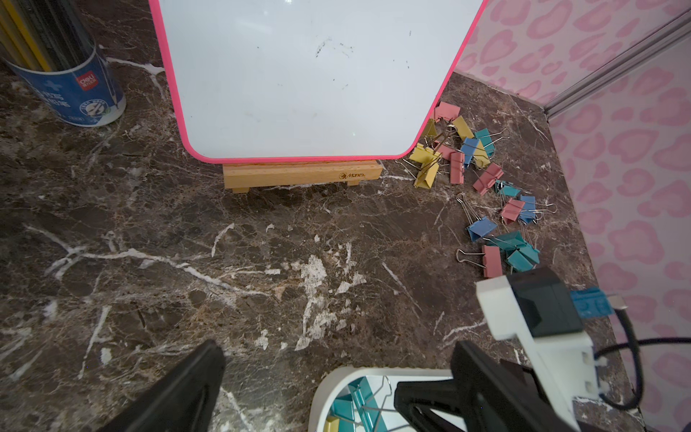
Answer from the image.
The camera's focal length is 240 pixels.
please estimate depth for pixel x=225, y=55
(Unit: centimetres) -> Estimated at 18.9cm.
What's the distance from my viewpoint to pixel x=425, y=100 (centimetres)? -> Maybe 28.5cm.
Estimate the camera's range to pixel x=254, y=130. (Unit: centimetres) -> Around 23.9cm.
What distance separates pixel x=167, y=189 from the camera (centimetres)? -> Maybe 27.2cm.
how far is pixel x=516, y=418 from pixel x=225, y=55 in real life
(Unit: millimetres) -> It's about 250mm.
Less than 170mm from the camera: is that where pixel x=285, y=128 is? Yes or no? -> no
